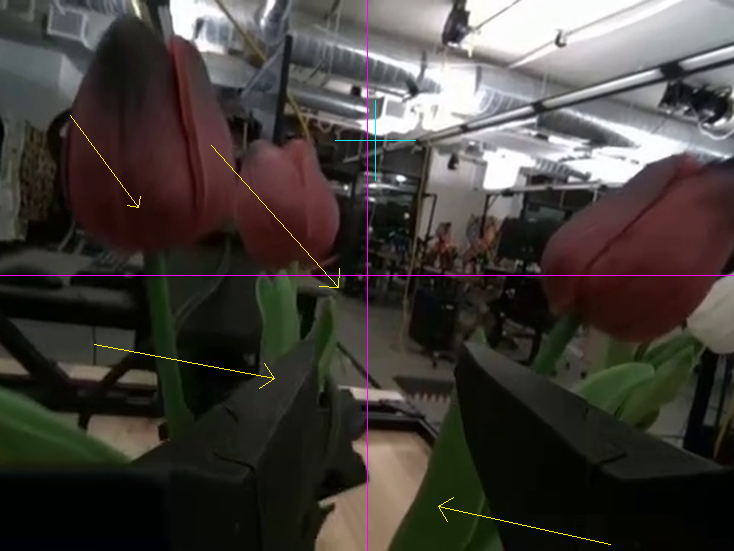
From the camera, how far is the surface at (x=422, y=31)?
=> 430 cm
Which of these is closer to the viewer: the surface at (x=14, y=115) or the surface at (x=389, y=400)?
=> The surface at (x=389, y=400)
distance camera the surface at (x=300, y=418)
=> 9 cm
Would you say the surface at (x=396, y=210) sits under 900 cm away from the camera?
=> Yes
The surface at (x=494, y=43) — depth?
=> 430 cm
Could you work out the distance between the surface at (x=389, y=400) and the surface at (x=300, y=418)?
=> 78 cm
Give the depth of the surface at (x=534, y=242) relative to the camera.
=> 468 cm
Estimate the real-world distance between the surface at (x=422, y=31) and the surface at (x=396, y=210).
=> 196 cm
